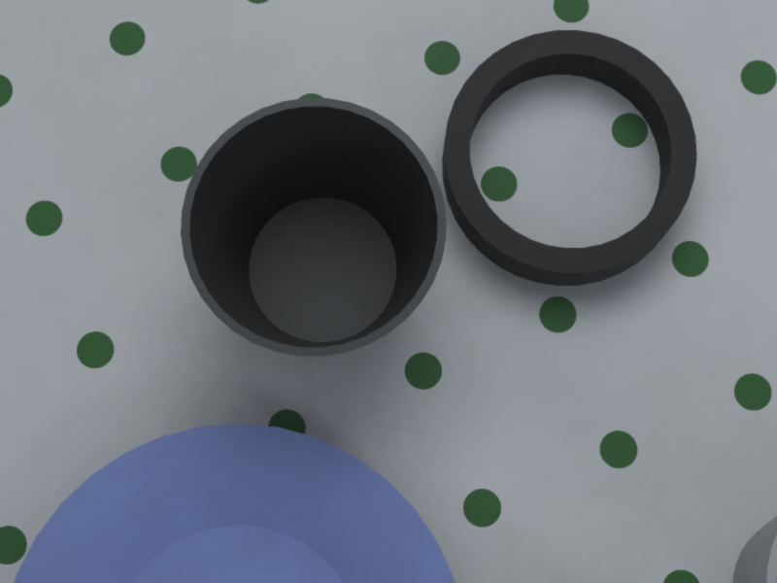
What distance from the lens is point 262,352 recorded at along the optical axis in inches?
22.72

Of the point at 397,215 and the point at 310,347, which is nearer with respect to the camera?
the point at 310,347

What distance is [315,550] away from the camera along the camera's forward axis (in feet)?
1.83

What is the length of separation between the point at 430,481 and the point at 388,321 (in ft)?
0.28

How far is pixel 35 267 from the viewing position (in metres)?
0.58

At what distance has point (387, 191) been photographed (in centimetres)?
55.5

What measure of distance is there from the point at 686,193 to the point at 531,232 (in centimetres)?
6.1

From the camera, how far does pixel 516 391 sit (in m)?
0.57

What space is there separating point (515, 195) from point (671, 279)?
0.225ft

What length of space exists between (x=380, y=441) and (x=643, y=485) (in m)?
0.10

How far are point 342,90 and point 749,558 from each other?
9.29 inches

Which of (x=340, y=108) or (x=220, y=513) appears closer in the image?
(x=340, y=108)

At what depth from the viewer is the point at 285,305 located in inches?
22.70

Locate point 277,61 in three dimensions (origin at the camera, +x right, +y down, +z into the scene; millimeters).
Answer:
(-44, -91, 600)

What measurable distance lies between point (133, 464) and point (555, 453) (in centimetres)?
15.7

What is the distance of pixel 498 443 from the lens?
570mm

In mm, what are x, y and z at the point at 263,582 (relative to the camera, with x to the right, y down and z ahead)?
(-46, 107, 557)

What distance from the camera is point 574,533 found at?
0.56 m

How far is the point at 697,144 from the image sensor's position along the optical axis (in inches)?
23.35

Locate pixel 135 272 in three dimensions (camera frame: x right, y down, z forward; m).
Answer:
(-0.098, -0.007, 0.583)
